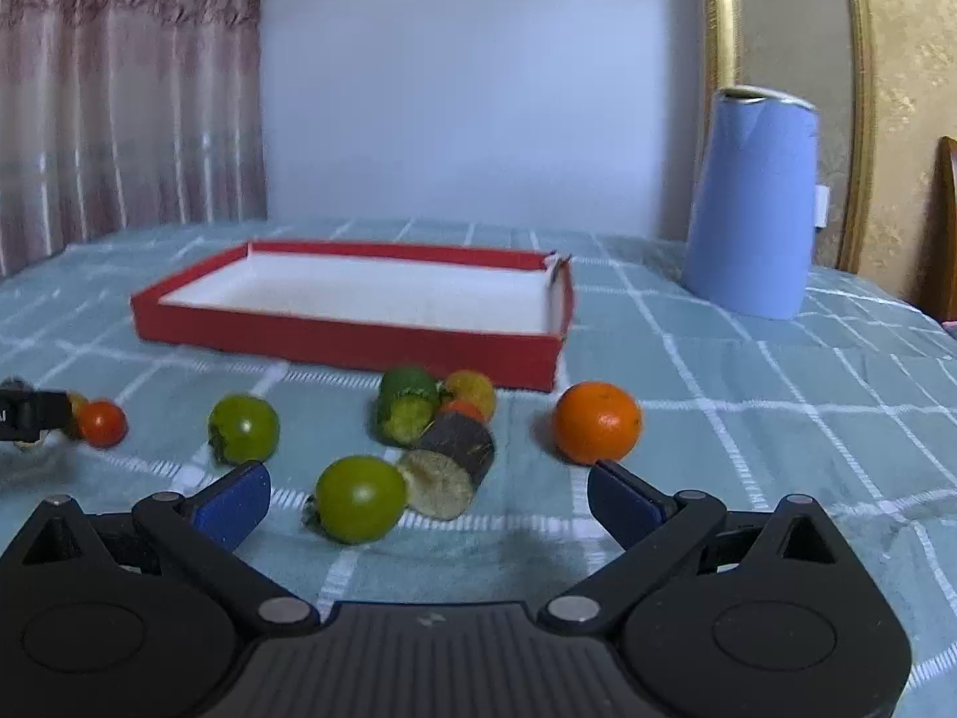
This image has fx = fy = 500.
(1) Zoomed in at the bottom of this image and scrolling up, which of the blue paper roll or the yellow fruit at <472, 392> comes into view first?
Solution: the yellow fruit
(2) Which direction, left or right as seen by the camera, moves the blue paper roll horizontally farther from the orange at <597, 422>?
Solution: right
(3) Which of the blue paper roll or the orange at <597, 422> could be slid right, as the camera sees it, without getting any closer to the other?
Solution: the blue paper roll
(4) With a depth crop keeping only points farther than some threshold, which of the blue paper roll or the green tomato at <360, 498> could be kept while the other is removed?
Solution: the blue paper roll
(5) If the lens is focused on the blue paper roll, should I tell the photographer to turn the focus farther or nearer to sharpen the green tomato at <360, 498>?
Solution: nearer
